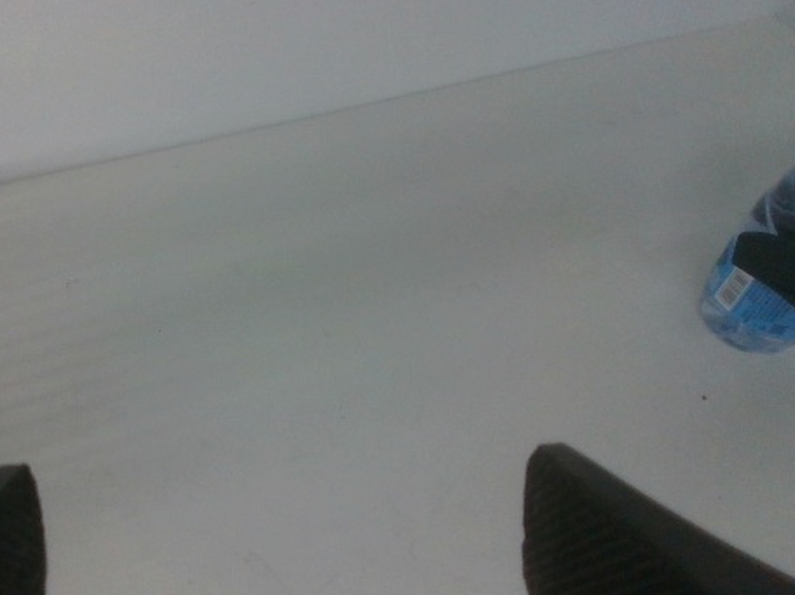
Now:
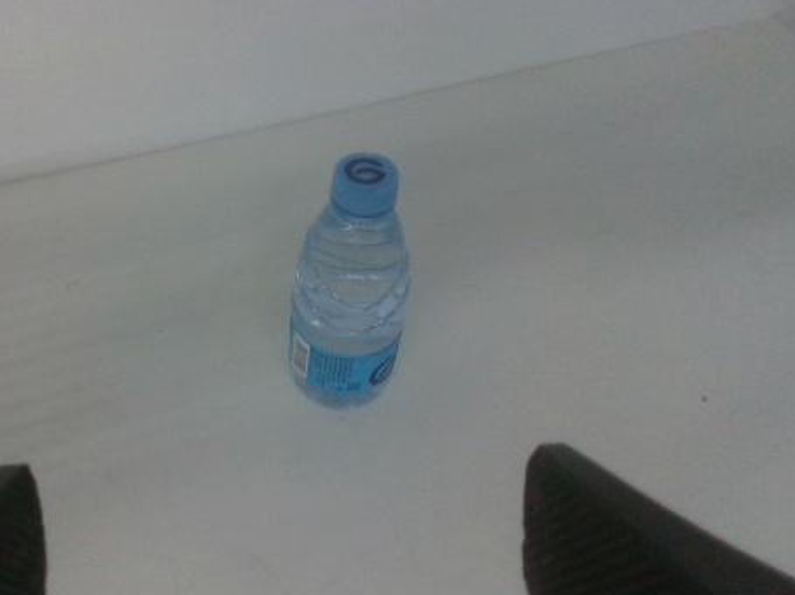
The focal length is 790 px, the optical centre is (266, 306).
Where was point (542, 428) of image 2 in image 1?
[541, 427]
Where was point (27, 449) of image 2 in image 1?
[25, 448]
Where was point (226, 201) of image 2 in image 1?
[226, 200]
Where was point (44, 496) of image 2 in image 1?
[43, 495]
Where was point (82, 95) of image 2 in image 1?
[82, 93]
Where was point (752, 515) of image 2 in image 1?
[754, 514]
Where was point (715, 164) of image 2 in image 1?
[716, 163]
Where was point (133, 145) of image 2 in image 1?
[133, 144]
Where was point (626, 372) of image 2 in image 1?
[627, 371]
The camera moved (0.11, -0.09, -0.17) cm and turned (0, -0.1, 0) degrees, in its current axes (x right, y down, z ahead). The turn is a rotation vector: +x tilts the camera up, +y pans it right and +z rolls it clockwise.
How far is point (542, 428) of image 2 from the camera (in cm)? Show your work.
In image 1: (541, 427)
Lens distortion: small
Without the rotation = (541, 427) rotated by (0, 0.1, 0) degrees = (543, 427)
Shift in x = 543 - 542 = 1 px, too small to triangulate
Estimated depth ≈ 47.8 cm
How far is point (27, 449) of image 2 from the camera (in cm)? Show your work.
In image 1: (25, 448)
Lens distortion: small
Without the rotation = (25, 448) rotated by (0, 0.1, 0) degrees = (27, 448)
Shift in y = 448 - 449 = -1 px, too small to triangulate
Estimated depth ≈ 46.8 cm
